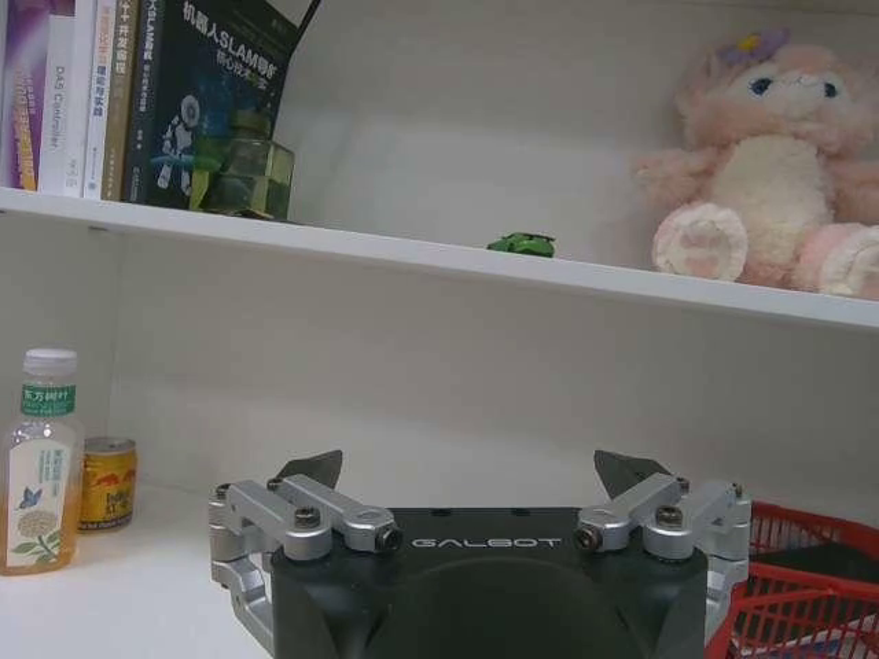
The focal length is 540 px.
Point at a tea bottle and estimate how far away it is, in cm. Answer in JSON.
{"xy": [35, 459], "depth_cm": 47.6}
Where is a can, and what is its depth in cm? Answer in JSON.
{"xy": [109, 482], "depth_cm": 56.7}
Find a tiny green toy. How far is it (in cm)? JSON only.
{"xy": [521, 245], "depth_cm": 45.2}
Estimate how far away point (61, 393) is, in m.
0.492
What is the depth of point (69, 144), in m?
0.499
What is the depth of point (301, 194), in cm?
66.5
